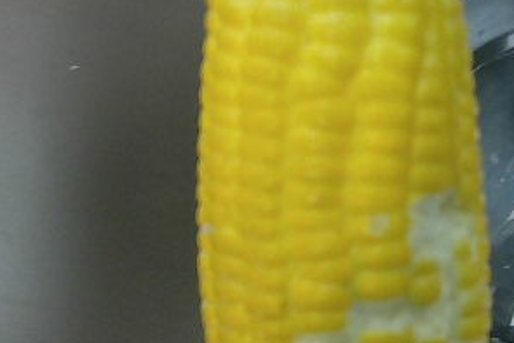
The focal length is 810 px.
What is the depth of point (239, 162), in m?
0.113
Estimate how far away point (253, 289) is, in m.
0.116
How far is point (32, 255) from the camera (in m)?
0.345
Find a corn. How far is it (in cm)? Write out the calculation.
Location: (342, 249)
Opposite edges: (199, 184), (480, 184)
Apparent size = 480 − 199 = 281 px
Actual size ≈ 4.1 cm
Depth = focal length × actual size ÷ apparent size = 810 × 4.1 ÷ 281 = 11.8 cm
